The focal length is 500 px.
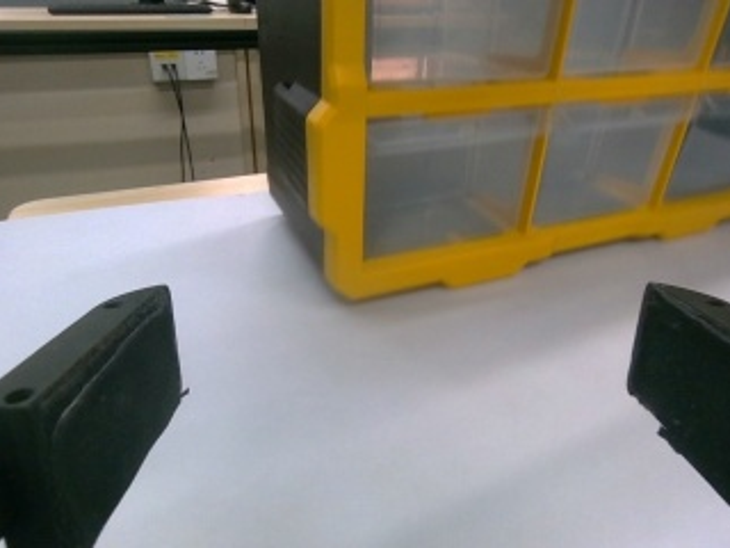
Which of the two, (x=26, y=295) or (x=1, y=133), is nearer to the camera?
(x=26, y=295)

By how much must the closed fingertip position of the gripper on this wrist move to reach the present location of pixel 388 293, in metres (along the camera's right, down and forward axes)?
(0.008, 0.004, 0.193)

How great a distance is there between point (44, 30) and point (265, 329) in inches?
36.78

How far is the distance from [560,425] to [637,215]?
0.212 m

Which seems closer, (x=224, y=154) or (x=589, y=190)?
(x=589, y=190)

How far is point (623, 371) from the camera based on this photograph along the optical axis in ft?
0.831

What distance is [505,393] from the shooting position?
23.6 centimetres

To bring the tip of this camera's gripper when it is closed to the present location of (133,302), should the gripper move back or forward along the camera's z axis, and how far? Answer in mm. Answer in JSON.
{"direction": "back", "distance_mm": 30}

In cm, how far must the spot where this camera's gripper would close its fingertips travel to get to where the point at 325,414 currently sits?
12.3

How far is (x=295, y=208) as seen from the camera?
12.67 inches

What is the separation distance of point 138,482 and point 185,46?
102.4 cm

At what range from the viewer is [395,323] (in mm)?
281

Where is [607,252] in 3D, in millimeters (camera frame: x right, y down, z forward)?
(176, -16, 362)

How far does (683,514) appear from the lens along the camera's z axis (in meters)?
0.185

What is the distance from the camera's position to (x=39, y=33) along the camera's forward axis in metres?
0.880

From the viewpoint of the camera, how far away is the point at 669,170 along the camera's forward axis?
1.174ft

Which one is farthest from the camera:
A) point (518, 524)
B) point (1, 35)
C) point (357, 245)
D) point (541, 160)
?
point (1, 35)

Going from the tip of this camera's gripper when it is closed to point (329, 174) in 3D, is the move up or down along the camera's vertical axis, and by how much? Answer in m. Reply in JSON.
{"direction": "up", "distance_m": 0.056}

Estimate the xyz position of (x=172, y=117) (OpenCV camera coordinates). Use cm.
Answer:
(-52.3, -42.4, 132.8)

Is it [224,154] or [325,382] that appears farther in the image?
[224,154]

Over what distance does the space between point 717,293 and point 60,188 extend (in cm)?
144.2

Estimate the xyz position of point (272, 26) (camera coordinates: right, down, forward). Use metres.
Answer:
(-0.056, -0.151, 0.300)

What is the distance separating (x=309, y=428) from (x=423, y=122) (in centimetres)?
15.9

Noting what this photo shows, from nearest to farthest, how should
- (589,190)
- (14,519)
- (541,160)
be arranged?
(14,519), (541,160), (589,190)

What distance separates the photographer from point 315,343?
263 millimetres

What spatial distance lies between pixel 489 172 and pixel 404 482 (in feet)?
0.616

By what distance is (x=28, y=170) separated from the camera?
1239 millimetres
